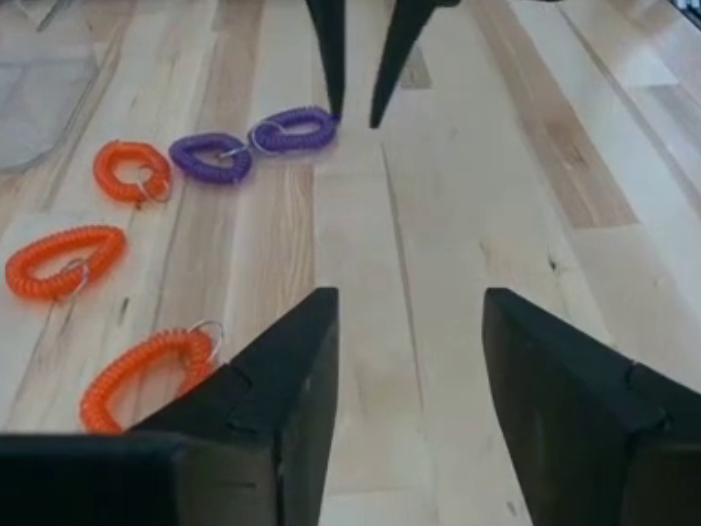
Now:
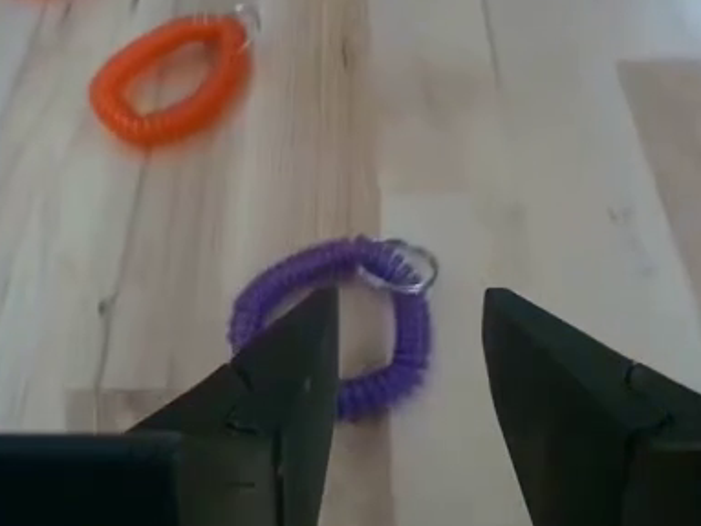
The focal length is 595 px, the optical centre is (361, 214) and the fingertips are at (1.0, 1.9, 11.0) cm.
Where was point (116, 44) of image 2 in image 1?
[105, 353]
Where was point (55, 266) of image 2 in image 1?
out of view
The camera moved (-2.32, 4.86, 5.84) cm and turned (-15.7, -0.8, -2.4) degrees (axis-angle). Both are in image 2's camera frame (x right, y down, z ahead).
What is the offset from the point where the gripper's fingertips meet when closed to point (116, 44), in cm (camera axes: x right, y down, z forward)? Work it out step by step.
Match in image 1: (105, 353)
Lens distortion: small
With the camera's turn undone = (105, 353) rotated by (15.7, 0.8, 2.4) degrees = (118, 177)
Shift in y = 177 - 44 = 133 px
Pixels from centre = 177 - 214 = -37 px
Depth = (focal length * move down - pixels from centre * move ahead) / shift = (595 * 4.86 - (-37) * 5.84) / 133 = (2891.7 - (-216.08)) / 133 = 3107.78 / 133 = 23.4 cm
Right of the camera = (x - centre x) * depth / focal length = (116 - 361) * 23.4 / 595 = -9.6 cm
Down from the camera = (y - centre y) * depth / focal length = (44 - 214) * 23.4 / 595 = -6.7 cm
Offset = (right, down, depth) - fingertips = (-9.6, -6.7, 23.4) - (1.0, 1.9, 11.0) = (-10.6, -8.6, 12.4) cm
Between the fingers? no
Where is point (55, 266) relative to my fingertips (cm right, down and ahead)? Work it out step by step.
Match in image 1: out of view, so can't triangulate
Depth ~ 18.1 cm
Right of the camera = (x - centre x) * depth / focal length = (55 - 361) * 18.1 / 595 = -9.3 cm
Down from the camera = (y - centre y) * depth / focal length = (266 - 214) * 18.1 / 595 = 1.6 cm
Offset = (right, down, depth) - fingertips = (-9.3, 1.6, 18.1) - (1.0, 1.9, 11.0) = (-10.3, -0.3, 7.1) cm
Between the fingers? no
